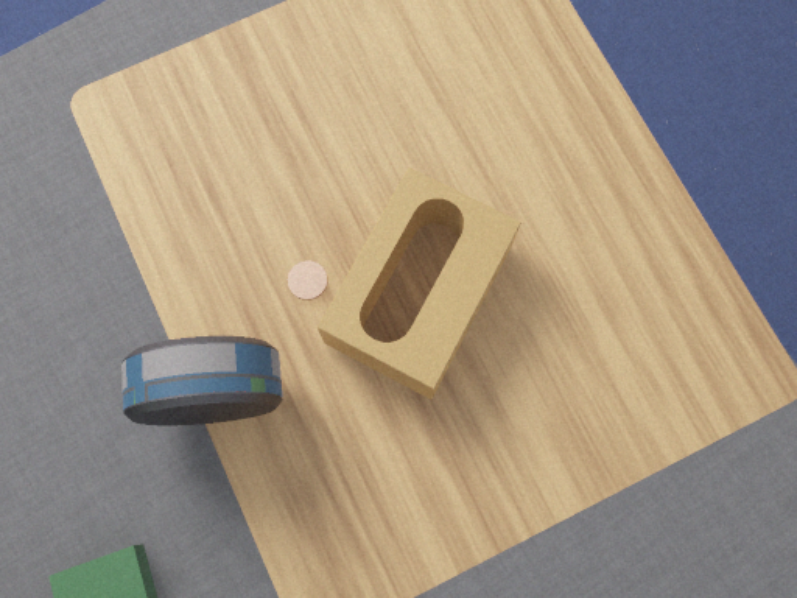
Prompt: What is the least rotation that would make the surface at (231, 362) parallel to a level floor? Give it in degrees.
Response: roughly 32 degrees

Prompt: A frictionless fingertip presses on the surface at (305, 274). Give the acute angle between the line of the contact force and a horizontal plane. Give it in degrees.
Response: roughly 90 degrees

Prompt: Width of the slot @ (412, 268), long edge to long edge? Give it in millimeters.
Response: roughly 31 millimetres

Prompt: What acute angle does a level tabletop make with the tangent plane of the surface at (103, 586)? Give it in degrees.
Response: roughly 0 degrees

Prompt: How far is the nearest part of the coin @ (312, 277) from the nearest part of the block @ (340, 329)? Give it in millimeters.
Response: roughly 16 millimetres

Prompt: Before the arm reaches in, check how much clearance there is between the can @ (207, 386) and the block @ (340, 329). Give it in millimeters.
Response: roughly 25 millimetres

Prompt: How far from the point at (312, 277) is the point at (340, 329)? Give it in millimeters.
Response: roughly 63 millimetres

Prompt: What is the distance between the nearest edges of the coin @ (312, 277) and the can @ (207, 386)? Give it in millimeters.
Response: roughly 46 millimetres

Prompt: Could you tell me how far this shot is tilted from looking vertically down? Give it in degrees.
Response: roughly 15 degrees

